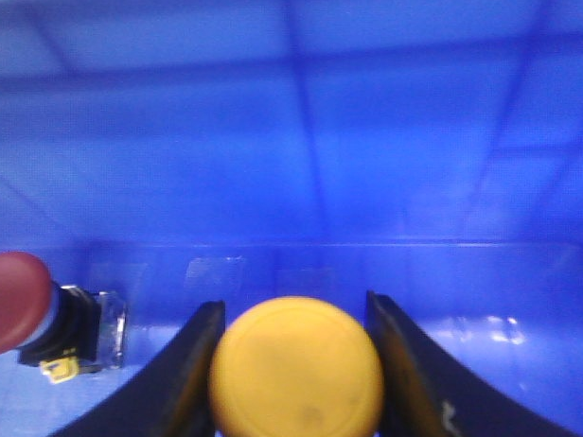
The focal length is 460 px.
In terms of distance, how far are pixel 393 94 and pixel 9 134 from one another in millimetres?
133

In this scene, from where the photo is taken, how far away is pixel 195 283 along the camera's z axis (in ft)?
0.77

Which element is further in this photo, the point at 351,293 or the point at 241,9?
the point at 351,293

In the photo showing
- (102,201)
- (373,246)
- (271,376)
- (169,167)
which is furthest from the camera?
(373,246)

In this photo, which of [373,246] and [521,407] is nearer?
[521,407]

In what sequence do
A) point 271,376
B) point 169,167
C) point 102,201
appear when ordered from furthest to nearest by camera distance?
point 102,201
point 169,167
point 271,376

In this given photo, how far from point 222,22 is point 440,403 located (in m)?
0.10

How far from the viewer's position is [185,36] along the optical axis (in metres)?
0.12

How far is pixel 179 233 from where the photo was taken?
22.9cm

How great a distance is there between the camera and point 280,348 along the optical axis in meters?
0.10

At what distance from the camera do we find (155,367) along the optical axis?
0.276ft

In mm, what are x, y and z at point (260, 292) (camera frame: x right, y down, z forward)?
(-15, 36, 226)

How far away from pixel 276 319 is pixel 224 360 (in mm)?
14

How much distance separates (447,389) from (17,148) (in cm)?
16.7

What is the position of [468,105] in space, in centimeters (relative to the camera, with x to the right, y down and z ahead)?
(5.4, -3.4, 14.0)

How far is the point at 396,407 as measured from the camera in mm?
92

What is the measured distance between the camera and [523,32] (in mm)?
117

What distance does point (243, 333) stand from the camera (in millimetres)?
98

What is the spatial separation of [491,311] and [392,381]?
0.433ft

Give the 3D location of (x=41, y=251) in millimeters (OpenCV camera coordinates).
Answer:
(-134, 17, 251)

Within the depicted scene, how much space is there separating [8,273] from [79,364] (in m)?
0.05

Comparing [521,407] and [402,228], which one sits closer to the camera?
[521,407]

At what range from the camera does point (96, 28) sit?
0.12 meters
